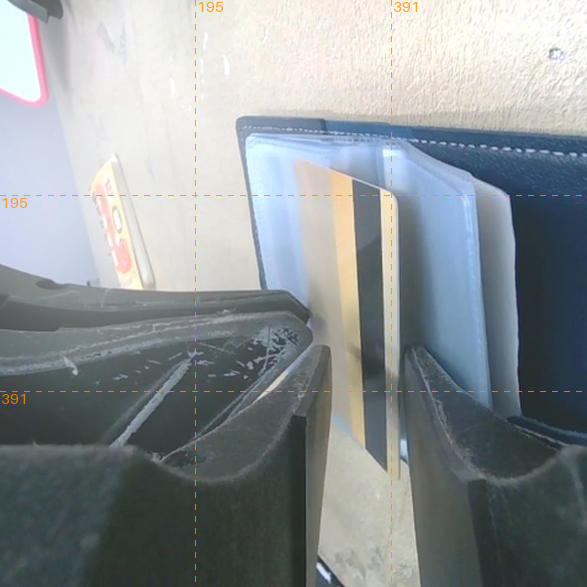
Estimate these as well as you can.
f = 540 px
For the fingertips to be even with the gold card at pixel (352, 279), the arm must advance 17 millimeters.
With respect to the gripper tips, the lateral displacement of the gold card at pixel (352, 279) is 4 millimeters to the left.
